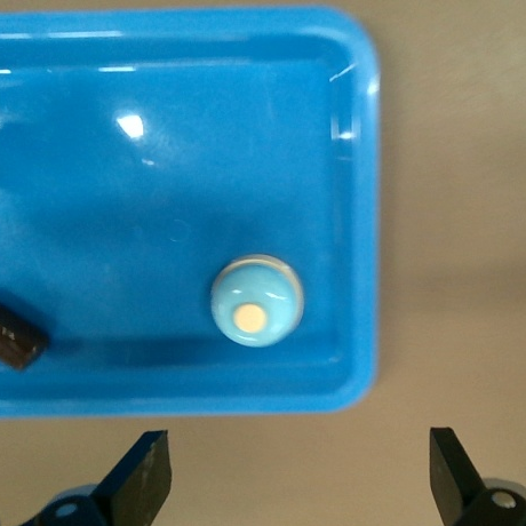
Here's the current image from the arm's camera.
Query: Which way and how far, on each of its three axes, should the hand travel to reach the dark cylindrical capacitor at (4, 329)? Tell me briefly.
Result: About 21.7 centimeters left, 0.5 centimeters up and 14.9 centimeters forward.
